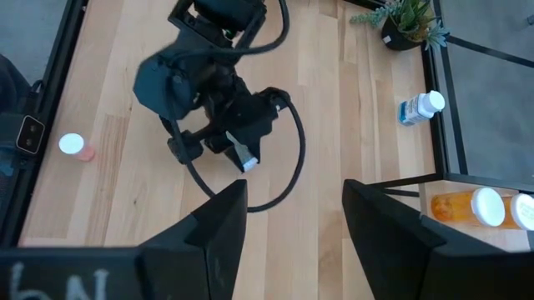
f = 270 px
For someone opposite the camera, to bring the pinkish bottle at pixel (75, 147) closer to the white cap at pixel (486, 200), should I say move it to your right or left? Left.
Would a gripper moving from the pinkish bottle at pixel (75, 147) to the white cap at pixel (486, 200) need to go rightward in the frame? Yes.
